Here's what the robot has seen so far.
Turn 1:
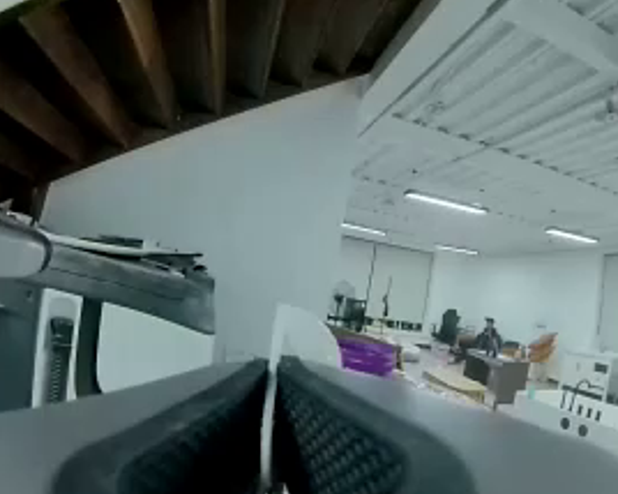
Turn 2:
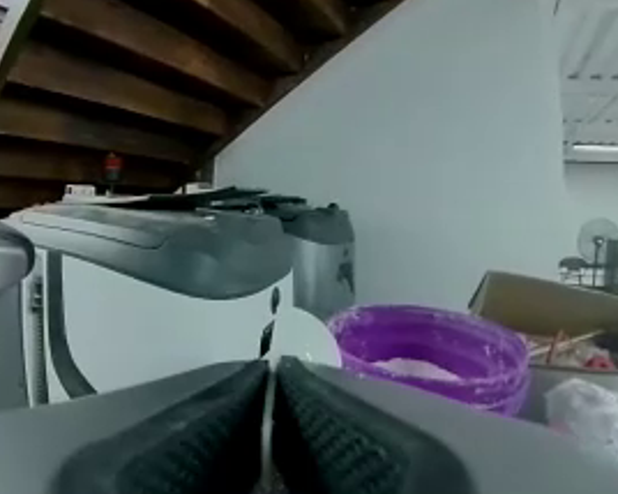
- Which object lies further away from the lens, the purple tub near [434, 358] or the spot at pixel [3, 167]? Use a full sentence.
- From the camera's viewpoint, the farther of the purple tub near [434, 358] and the spot at pixel [3, 167] is the spot at pixel [3, 167].
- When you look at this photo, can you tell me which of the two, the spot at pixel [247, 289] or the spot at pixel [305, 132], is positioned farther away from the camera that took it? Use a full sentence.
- Between the spot at pixel [247, 289] and the spot at pixel [305, 132], the object deeper in the scene is the spot at pixel [305, 132].
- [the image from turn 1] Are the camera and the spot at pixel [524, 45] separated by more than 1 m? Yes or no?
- Yes
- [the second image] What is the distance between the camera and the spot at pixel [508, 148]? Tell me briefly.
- The spot at pixel [508, 148] sits 1.39 m from the camera.
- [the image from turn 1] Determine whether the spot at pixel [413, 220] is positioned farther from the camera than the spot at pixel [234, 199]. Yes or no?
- Yes
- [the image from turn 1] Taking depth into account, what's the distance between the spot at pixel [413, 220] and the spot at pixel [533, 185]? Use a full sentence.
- The segment joining the spot at pixel [413, 220] and the spot at pixel [533, 185] has a length of 1.62 m.
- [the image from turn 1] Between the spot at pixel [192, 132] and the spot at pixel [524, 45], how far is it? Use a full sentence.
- The Euclidean distance from the spot at pixel [524, 45] to the spot at pixel [192, 132] measures 2.08 m.
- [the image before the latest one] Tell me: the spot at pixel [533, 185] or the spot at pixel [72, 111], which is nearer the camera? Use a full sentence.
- Of the spot at pixel [533, 185] and the spot at pixel [72, 111], the lower depth value goes to the spot at pixel [72, 111].
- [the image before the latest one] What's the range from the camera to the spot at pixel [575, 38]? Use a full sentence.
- In camera coordinates, the spot at pixel [575, 38] has a depth of 1.32 m.
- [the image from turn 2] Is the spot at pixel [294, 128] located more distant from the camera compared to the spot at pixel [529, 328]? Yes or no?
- Yes
